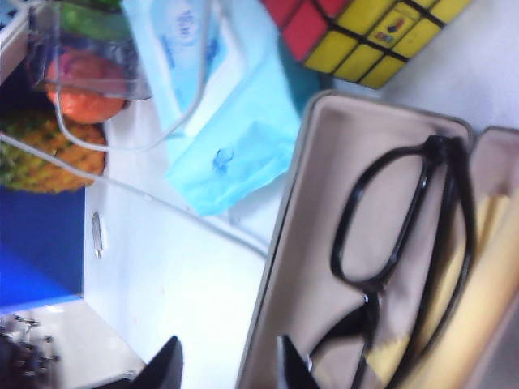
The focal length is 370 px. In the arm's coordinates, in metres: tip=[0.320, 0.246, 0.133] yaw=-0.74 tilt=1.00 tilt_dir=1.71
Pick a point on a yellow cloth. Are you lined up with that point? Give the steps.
Yellow cloth: pixel (454, 323)
Going straight down, the gripper lands at: (420, 286)
Error right in the picture ~ 0.023 m
Error up in the picture ~ -0.006 m
Picture right, in the arm's axes = (cos(yaw), sin(yaw)) = (cos(-0.74), sin(-0.74)) = (0.738, -0.674)
Picture up, in the arm's axes = (-sin(yaw), cos(yaw)) = (0.674, 0.738)
Move = error right * picture right + error up * picture up = 0.023 * (0.738, -0.674) + (-0.006) * (0.674, 0.738) = (0.013, -0.020) m
New position = tip + move = (0.320, 0.246) + (0.013, -0.020) = (0.333, 0.226) m
Length of the move = sqrt(0.013**2 + (-0.020)**2) = 0.024 m
Lined up (within 0.02 m)? 0.024 >= 0.02, so no
